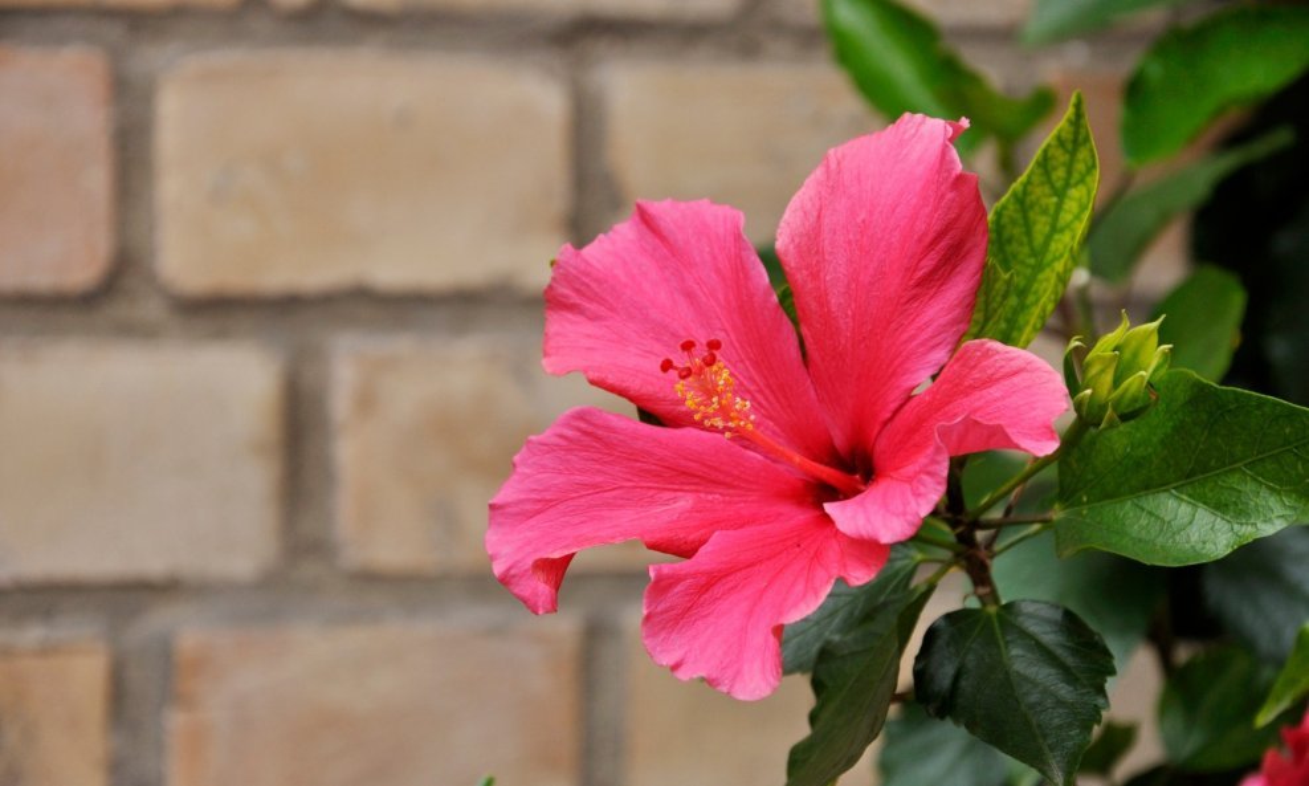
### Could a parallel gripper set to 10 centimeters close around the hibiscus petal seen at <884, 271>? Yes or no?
Yes.

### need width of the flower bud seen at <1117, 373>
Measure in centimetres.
roughly 2.0 centimeters

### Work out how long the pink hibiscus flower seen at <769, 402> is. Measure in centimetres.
12.6 centimeters, roughly.

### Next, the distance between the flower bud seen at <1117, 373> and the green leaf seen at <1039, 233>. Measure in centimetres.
It's about 3.4 centimeters.

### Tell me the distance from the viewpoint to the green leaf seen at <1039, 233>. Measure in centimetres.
Roughly 39.6 centimeters.

